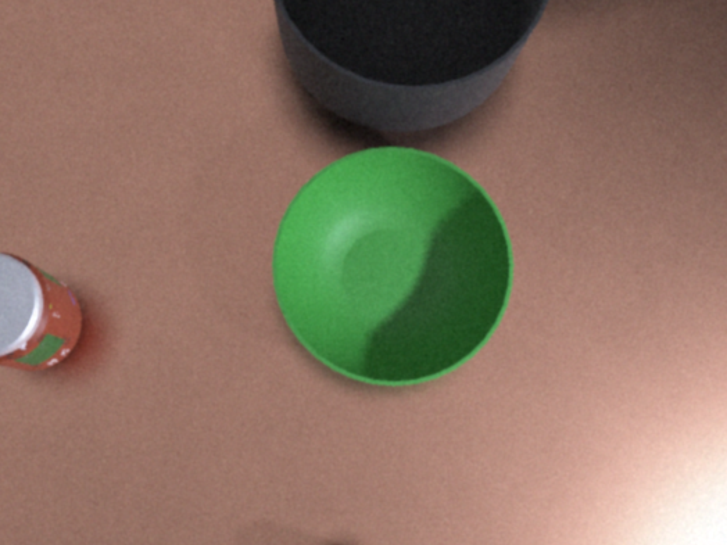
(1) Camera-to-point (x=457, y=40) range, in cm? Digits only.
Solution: 87.8
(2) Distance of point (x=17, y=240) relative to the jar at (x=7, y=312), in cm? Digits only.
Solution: 14.6
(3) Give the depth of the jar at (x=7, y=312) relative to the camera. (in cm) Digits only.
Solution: 71.4
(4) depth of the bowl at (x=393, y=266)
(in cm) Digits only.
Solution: 85.1
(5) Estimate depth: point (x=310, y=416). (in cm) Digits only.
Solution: 83.6
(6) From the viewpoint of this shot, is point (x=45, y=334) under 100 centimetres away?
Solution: Yes
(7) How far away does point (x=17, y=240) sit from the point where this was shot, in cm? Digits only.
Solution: 84.7
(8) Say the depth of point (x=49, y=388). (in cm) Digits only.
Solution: 83.2
